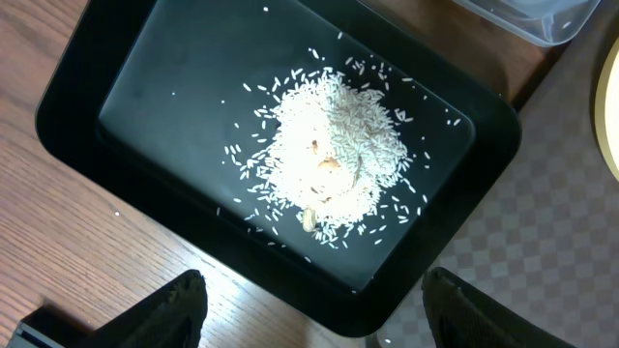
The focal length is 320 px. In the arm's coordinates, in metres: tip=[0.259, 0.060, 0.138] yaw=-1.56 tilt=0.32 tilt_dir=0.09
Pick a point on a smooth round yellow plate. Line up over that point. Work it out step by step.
Smooth round yellow plate: at (604, 87)
Spot straight below the gripper: (315, 196)
Gap right in the image ≈ 0.195 m
Gap up in the image ≈ 0.080 m
Image right, in the arm's axes = (cos(yaw), sin(yaw)) = (cos(-1.56), sin(-1.56)) = (0.011, -1.000)
Image up, in the arm's axes = (-sin(yaw), cos(yaw)) = (1.000, 0.011)
Move = gap right · image right + gap up · image up = 0.195 · (0.011, -1.000) + 0.080 · (1.000, 0.011) = (0.082, -0.194) m
New position = tip + move = (0.259, 0.060) + (0.082, -0.194) = (0.341, -0.134) m
Distance to move = √(0.082² + (-0.194)²) = 0.211 m
Lined up before moving (within 0.02 m)? 0.211 ≥ 0.02, so no
